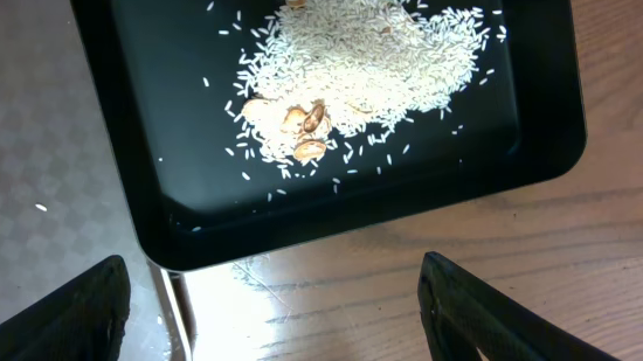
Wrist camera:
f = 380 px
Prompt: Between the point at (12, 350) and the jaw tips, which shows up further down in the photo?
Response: the point at (12, 350)

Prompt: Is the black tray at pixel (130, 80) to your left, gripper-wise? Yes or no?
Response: yes

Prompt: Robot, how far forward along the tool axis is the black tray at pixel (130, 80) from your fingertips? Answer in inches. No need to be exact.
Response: about 6 in

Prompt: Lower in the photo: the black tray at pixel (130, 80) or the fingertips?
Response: the fingertips

